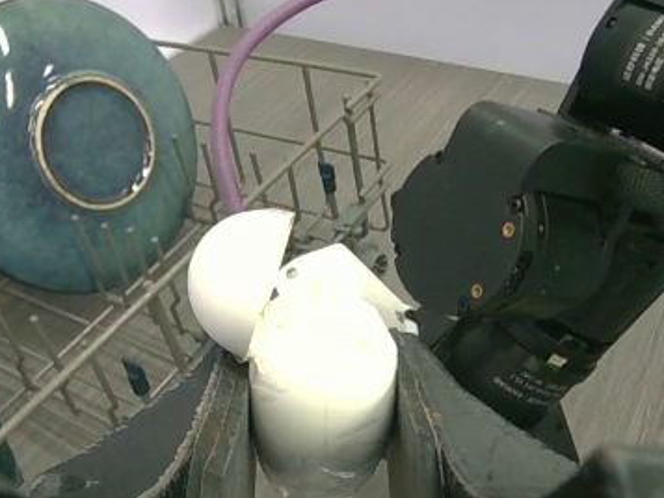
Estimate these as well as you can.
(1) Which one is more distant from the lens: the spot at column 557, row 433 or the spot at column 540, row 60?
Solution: the spot at column 540, row 60
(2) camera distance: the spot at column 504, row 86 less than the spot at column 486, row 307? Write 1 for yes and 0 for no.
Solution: 0
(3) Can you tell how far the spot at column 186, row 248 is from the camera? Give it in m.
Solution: 0.59 m
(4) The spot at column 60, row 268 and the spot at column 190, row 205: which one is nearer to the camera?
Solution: the spot at column 60, row 268
